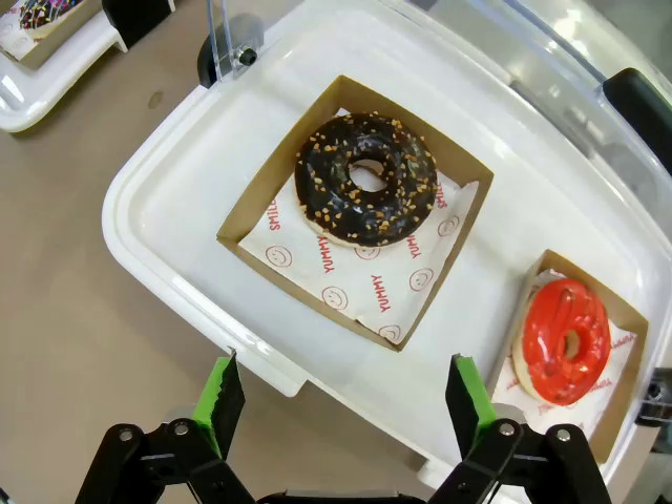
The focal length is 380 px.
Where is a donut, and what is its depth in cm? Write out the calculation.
Location: (353, 215)
Opposite edges: (295, 179), (436, 179)
Apparent size = 436 - 295 = 141 px
Real size ~ 8.9 cm
Depth = focal length * real size / apparent size = 380 * 8.9 / 141 = 24.0 cm
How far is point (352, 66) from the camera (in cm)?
27.6
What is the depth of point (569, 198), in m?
0.291
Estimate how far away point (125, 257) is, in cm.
21.3
